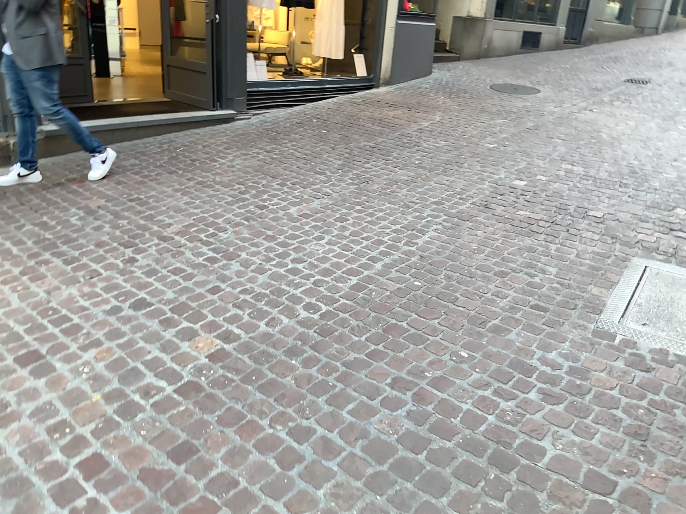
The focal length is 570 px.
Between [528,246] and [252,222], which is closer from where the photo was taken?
[528,246]

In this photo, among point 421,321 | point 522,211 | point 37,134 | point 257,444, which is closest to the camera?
point 257,444

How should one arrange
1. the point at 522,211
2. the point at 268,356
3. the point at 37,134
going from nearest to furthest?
the point at 268,356
the point at 522,211
the point at 37,134

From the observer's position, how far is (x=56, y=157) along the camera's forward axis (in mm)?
4762

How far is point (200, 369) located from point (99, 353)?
1.52ft

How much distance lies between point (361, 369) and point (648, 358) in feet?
3.94

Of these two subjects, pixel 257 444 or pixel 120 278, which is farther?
pixel 120 278

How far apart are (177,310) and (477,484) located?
62.3 inches

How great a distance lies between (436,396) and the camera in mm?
2154

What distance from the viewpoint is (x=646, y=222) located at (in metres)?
3.80

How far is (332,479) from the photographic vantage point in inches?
70.4

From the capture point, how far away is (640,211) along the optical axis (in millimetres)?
3961

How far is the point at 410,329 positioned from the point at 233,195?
204 centimetres

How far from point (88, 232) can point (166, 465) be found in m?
2.11

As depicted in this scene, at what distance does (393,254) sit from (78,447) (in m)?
1.97

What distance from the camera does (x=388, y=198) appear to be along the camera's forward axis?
13.7 ft

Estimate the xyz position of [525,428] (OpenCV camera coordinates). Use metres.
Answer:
(0.66, 0.60, 2.00)

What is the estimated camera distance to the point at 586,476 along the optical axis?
1.79 meters

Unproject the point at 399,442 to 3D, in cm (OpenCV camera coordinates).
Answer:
(21, 63, 194)

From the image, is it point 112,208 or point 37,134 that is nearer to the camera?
point 112,208

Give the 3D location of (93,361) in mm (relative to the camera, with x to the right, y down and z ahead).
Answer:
(-1000, 428, 2336)

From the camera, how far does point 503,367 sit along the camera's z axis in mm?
2320

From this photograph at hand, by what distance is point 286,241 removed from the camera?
3.45 metres
